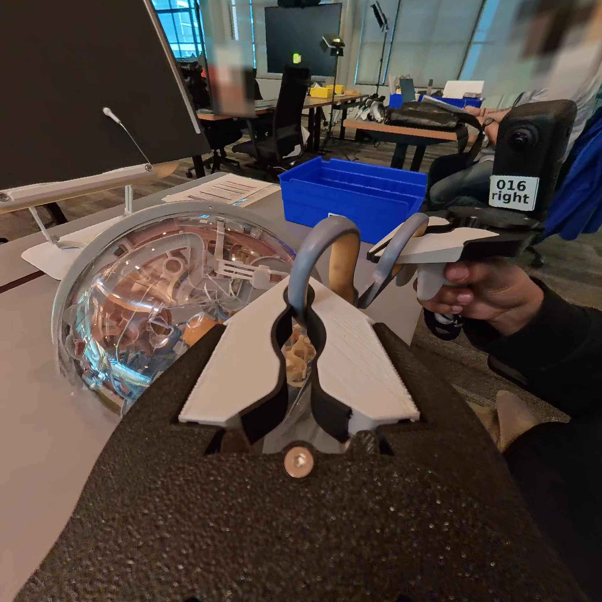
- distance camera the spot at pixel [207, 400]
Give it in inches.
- 3 inches
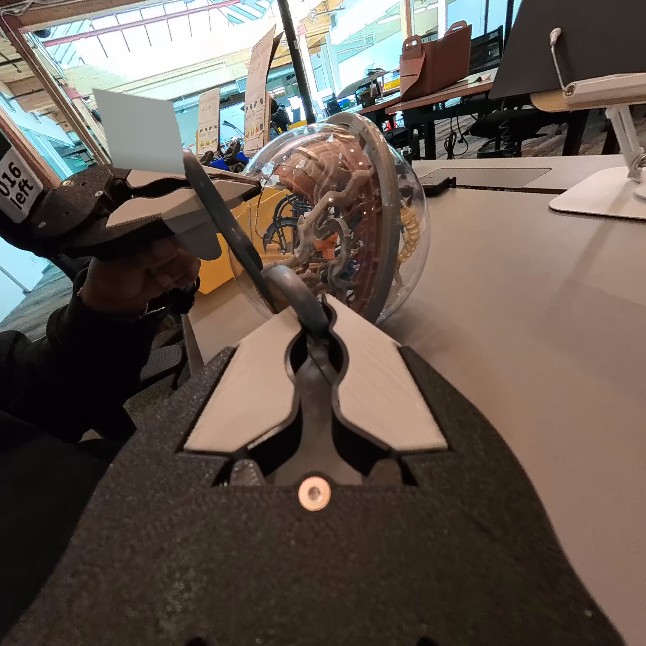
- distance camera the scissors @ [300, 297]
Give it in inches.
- 4 inches
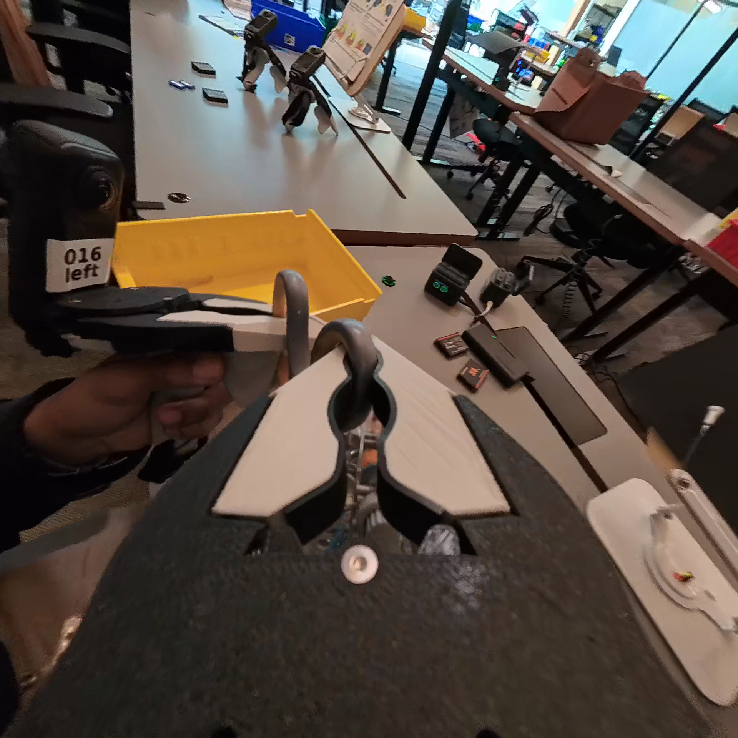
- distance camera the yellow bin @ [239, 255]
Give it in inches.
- 20 inches
